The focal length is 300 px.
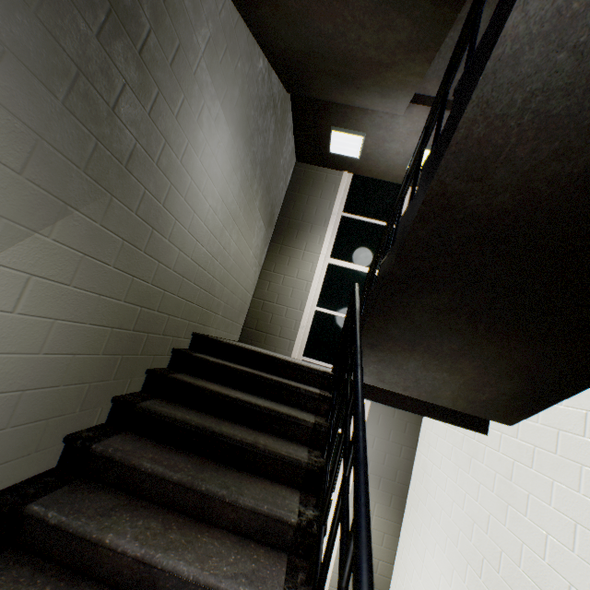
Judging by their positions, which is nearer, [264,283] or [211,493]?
[211,493]

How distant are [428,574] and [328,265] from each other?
409cm

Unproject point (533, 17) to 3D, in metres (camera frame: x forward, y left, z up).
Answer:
(0.87, -0.70, 0.82)

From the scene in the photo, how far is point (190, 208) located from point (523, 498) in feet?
11.0

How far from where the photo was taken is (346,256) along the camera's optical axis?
5.11 m

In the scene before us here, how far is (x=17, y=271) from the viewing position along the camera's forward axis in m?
1.16

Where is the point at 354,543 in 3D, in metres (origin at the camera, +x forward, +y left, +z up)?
(0.74, -0.15, -0.63)

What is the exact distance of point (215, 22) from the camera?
77.7 inches

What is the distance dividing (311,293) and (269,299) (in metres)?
0.69

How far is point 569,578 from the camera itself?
5.72 feet

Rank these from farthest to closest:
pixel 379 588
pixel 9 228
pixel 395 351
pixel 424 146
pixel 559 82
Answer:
1. pixel 379 588
2. pixel 395 351
3. pixel 424 146
4. pixel 9 228
5. pixel 559 82

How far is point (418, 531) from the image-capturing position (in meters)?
3.61

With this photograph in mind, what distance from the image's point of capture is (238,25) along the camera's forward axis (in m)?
2.26

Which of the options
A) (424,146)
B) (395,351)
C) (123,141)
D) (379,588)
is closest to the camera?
(123,141)

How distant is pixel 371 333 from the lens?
7.02 ft

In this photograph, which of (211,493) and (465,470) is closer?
(211,493)

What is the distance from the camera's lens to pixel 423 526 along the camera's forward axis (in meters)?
3.51

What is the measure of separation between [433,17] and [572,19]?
128 cm

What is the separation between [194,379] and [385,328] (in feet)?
5.16

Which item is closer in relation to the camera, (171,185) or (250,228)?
(171,185)

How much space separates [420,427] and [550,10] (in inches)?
180

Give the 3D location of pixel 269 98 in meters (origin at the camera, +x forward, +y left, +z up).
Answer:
(3.29, 0.28, 2.19)

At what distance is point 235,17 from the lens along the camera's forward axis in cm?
220
